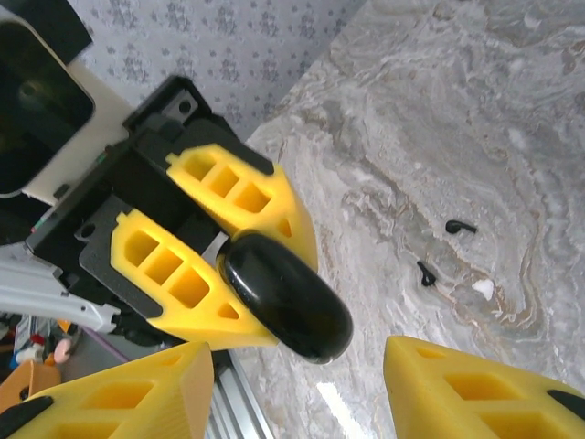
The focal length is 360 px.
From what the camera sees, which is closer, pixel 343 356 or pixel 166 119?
pixel 166 119

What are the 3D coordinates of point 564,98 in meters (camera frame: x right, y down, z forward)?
(0.298, -0.133, 0.390)

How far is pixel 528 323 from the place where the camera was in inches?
12.76

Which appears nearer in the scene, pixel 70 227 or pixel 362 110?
pixel 70 227

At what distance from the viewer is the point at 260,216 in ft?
0.38

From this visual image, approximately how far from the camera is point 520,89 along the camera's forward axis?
425 millimetres

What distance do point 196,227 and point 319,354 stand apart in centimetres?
8.9

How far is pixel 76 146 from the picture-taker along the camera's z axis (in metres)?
0.14

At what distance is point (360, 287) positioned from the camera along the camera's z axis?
0.44 m

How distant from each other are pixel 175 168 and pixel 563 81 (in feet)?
1.51

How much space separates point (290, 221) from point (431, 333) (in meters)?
0.31

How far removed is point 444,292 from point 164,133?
34.1 centimetres

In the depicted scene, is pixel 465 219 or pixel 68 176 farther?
pixel 465 219

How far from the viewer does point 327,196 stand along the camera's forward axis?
0.53 metres

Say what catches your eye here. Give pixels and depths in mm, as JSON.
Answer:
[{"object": "small white fleck", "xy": [483, 289], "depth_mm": 358}]

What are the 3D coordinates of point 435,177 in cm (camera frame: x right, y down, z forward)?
(17.5, -5.1, 44.2)

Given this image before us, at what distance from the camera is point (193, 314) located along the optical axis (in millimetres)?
109

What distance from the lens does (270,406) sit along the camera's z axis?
0.45 meters
